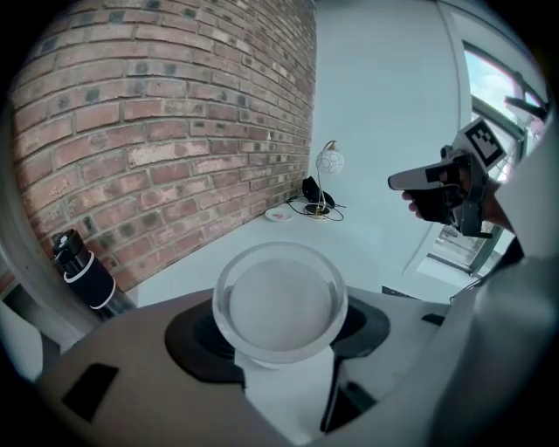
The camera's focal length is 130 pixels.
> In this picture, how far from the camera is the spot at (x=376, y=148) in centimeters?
71.9
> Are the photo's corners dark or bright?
Dark
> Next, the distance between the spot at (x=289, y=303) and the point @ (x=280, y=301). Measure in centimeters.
0.6
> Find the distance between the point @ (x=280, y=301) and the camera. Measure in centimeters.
7.6
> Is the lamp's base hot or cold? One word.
Can't tell from the photo.
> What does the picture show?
A wide-angle gripper view of a round, pale translucent object in front, with a brick wall, a small lamp and a hand-held device by a window beyond.
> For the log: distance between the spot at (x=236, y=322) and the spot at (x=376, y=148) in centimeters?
110.3
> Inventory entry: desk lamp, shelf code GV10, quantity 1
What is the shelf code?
GV10
